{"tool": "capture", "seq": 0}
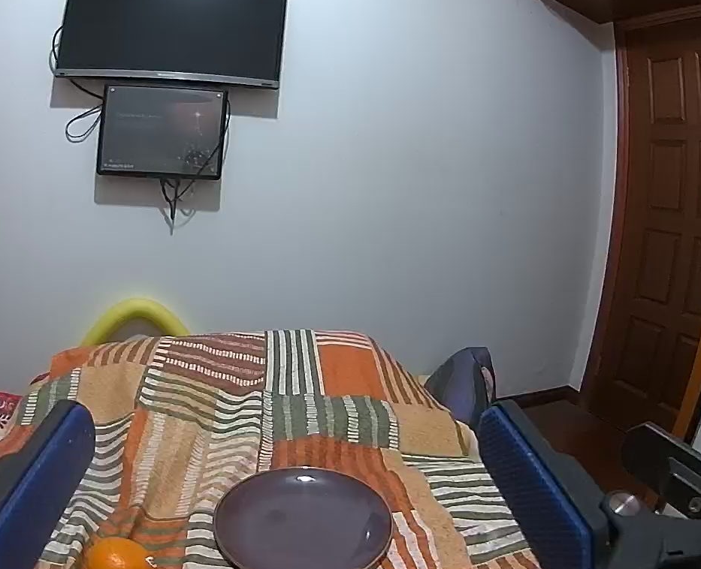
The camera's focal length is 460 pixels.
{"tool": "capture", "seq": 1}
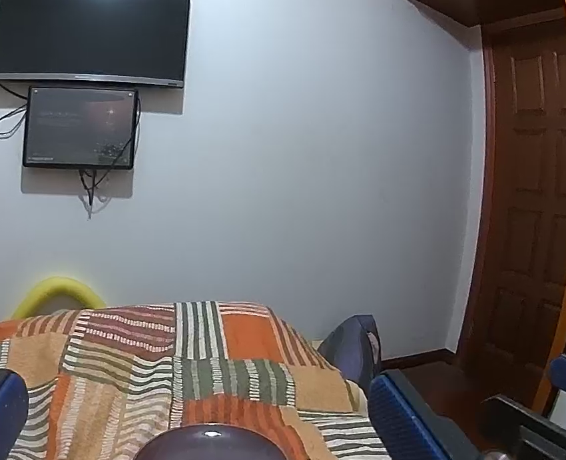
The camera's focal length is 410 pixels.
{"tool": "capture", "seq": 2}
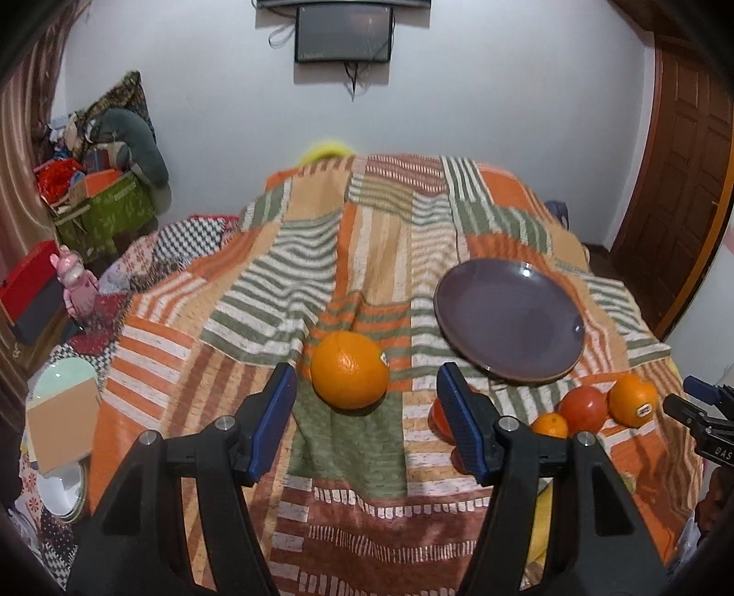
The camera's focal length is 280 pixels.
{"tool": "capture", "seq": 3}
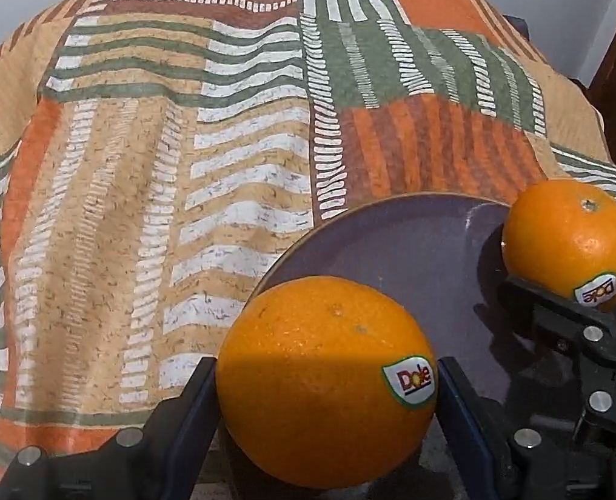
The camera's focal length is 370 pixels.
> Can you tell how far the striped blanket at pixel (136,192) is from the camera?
around 0.18 m
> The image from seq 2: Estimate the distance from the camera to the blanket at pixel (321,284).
around 0.35 m
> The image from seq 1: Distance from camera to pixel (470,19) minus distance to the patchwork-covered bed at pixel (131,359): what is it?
around 1.34 m
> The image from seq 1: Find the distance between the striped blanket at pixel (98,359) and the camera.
around 0.62 m
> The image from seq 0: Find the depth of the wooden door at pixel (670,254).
around 1.74 m
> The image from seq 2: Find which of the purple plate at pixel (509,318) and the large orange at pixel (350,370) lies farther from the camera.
the purple plate
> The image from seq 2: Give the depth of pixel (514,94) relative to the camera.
around 1.00 m
